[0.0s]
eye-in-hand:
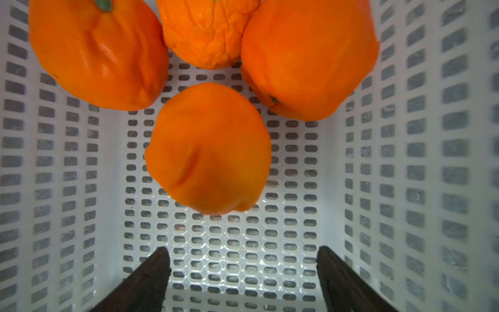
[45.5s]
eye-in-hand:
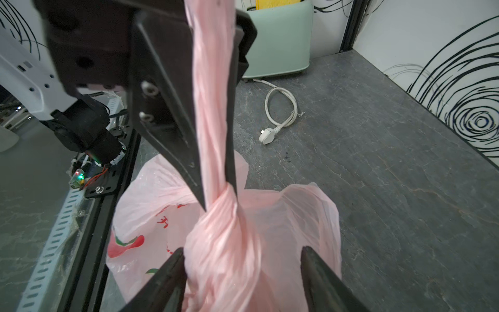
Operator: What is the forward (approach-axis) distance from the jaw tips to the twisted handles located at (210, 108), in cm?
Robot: 0.6
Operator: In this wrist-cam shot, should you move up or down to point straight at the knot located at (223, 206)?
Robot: up
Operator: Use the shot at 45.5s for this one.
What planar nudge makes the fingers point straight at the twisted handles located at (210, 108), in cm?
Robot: 1.4 left, 7.2 up
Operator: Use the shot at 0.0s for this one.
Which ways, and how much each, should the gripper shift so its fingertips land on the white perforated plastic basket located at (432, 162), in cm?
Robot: 8.3 right, 5.1 up, 0.7 forward
